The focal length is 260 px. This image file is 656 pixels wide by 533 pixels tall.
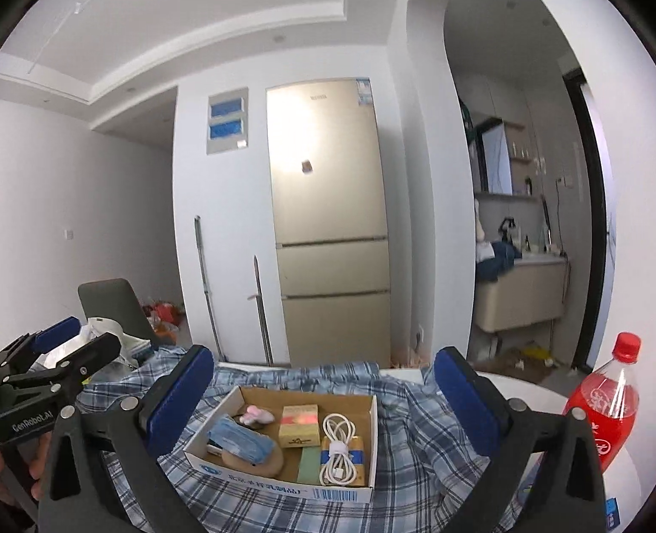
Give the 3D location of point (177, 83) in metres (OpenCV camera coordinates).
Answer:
(-1.269, -1.571, 1.542)

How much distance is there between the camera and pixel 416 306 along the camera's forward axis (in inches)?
63.73

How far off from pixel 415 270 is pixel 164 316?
8.986 ft

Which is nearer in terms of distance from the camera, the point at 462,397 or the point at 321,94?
the point at 462,397

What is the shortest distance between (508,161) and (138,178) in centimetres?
391.5

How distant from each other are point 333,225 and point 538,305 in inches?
53.87

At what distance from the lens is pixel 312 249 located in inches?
47.24

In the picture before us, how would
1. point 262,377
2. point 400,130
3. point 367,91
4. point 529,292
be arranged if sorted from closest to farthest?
1. point 262,377
2. point 367,91
3. point 529,292
4. point 400,130

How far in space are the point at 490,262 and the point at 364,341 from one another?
0.80 meters

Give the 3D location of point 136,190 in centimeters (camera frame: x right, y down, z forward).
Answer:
(-240.0, -97.3, 254.3)

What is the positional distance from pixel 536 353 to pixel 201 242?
2759 millimetres

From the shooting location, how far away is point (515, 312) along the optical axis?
125.2 cm

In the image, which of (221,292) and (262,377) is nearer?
(262,377)

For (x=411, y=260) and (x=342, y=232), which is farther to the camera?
(x=411, y=260)

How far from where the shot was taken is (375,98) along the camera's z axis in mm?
1536

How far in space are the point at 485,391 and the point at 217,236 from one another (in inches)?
73.60

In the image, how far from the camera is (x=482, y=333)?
165.7 centimetres

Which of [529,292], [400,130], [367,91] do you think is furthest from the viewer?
[400,130]

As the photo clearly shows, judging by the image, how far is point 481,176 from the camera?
1.60 m

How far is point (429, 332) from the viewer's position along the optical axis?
138.7 centimetres

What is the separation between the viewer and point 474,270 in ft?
4.09

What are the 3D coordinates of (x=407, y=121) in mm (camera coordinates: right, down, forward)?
(503, -913, 1409)

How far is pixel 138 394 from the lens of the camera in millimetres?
361
